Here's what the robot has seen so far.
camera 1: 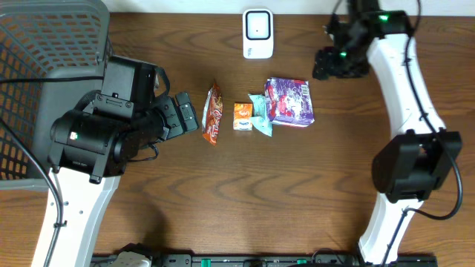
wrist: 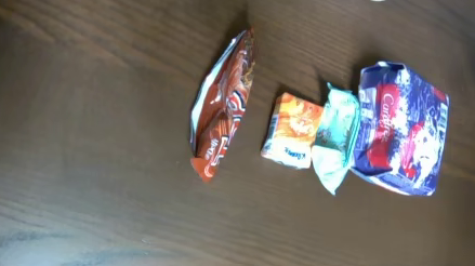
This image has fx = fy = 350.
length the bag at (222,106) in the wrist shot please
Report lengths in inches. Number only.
6.5
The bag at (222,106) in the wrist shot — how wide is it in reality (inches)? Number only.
2.2
